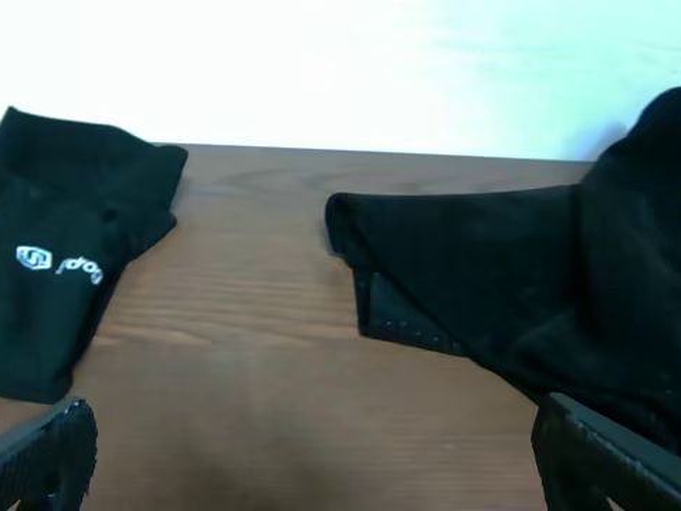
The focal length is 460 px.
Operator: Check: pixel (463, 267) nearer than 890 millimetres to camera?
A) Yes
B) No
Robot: A
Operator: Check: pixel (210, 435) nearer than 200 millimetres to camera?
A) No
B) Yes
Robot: A
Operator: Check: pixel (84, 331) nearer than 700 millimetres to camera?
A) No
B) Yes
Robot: B
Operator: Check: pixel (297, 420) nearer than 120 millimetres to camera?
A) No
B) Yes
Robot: A
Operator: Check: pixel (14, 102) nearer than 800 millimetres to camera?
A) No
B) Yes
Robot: B
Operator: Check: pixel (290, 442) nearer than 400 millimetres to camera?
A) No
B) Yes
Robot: B
